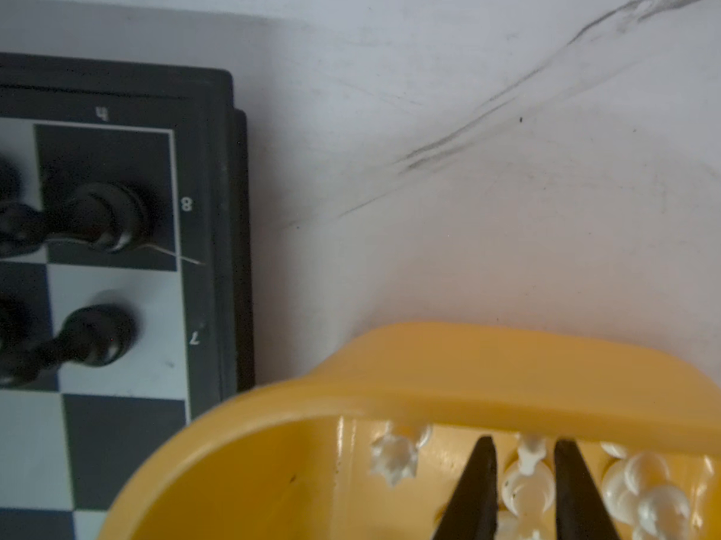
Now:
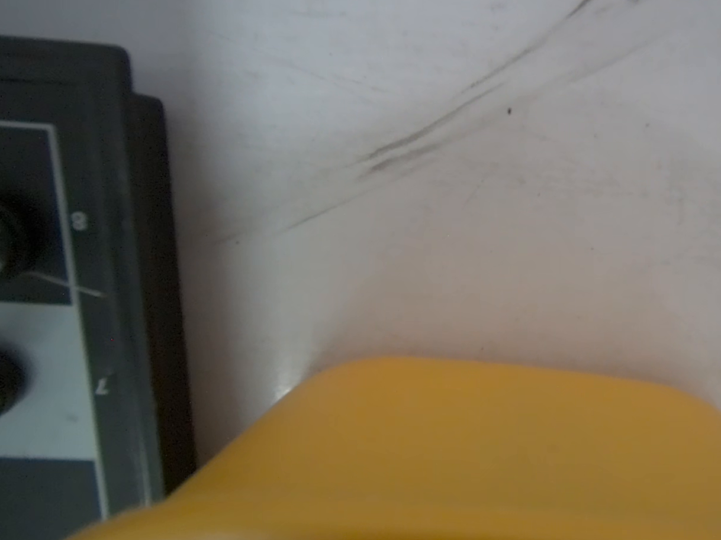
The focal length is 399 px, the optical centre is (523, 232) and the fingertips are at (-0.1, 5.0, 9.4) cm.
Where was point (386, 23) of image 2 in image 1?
[423, 50]
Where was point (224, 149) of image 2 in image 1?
[291, 151]
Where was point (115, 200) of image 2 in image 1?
[216, 187]
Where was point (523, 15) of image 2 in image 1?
[532, 42]
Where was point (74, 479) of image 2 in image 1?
[168, 415]
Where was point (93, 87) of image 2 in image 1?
[205, 101]
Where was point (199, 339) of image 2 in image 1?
[263, 308]
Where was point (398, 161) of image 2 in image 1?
[430, 160]
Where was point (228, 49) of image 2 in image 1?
[298, 72]
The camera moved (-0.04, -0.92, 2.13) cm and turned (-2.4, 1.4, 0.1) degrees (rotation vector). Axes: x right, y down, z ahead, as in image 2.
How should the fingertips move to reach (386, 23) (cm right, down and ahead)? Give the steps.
In image 1: (423, 50)
Lens distortion: small
Corrected for the turn = (423, 50) rotated by (2.4, -1.4, -0.1) degrees = (410, 28)
Parallax in x = 410 - 386 = 24 px
Pixels from centre = 410 - 523 = -113 px
Depth = (focal length * move right - pixels from centre * move ahead) / parallax = (399 * (-0.04) - (-113) * 2.13) / 24 = (-15.96 - (-240.69)) / 24 = 224.73 / 24 = 9.4 cm
Right of the camera ≈ -3.2 cm
Down from the camera ≈ -4.6 cm
Offset = (right, down, depth) - fingertips = (-3.2, -4.6, 9.4) - (-0.1, 5.0, 9.4) = (-3.1, -9.6, 0.0) cm
Would closing now pinch that exact spot? no
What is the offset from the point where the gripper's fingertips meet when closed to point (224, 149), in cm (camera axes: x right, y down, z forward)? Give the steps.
In image 1: (291, 151)
Lens distortion: small
Corrected for the turn = (291, 151) rotated by (2.4, -1.4, -0.1) degrees = (275, 133)
Parallax in x = 275 - 224 = 51 px
Pixels from centre = 275 - 523 = -248 px
Depth = (focal length * move right - pixels from centre * move ahead) / parallax = (399 * (-0.04) - (-248) * 2.13) / 51 = (-15.96 - (-528.24)) / 51 = 512.28 / 51 = 10.0 cm
Right of the camera ≈ -7.5 cm
Down from the camera ≈ -1.9 cm
Offset = (right, down, depth) - fingertips = (-7.5, -1.9, 10.0) - (-0.1, 5.0, 9.4) = (-7.4, -6.9, 0.6) cm
Would closing now pinch that exact spot? no
